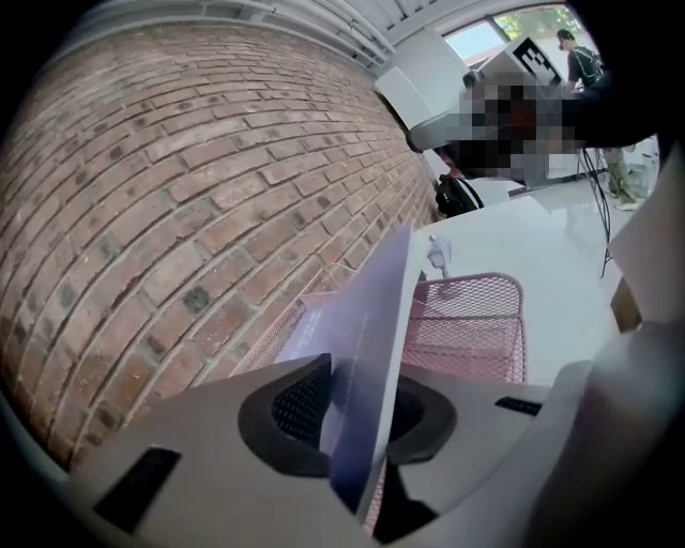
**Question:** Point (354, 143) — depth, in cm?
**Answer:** 56.0 cm

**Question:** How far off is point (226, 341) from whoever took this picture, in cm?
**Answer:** 22.6 cm

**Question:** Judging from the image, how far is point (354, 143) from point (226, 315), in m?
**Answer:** 0.738 m

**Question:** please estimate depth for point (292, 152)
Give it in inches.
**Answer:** 14.2 in

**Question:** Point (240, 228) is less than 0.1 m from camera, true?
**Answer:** no

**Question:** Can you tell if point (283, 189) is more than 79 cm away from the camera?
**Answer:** no

